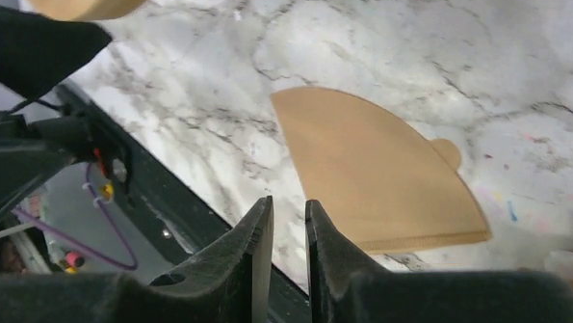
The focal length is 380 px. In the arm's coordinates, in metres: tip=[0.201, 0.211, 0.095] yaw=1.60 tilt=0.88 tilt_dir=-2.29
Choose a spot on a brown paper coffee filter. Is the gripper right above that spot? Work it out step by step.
Brown paper coffee filter: at (388, 189)
Going straight down, the gripper lands at: (394, 156)
Error right in the image: about -0.003 m
Error up in the image: about -0.020 m
Image right, in the arm's axes = (cos(yaw), sin(yaw)) = (cos(1.60), sin(1.60)) = (-0.029, 1.000)
Image up, in the arm's axes = (-sin(yaw), cos(yaw)) = (-1.000, -0.029)
Move = error right * image right + error up * image up = -0.003 * (-0.029, 1.000) + (-0.020) * (-1.000, -0.029) = (0.020, -0.002) m
New position = tip + move = (0.201, 0.211) + (0.020, -0.002) = (0.221, 0.209) m
Distance to move = sqrt(0.020^2 + (-0.002)^2) = 0.02010 m
Lined up (within 0.02 m)? 0.02010 >= 0.02, so no
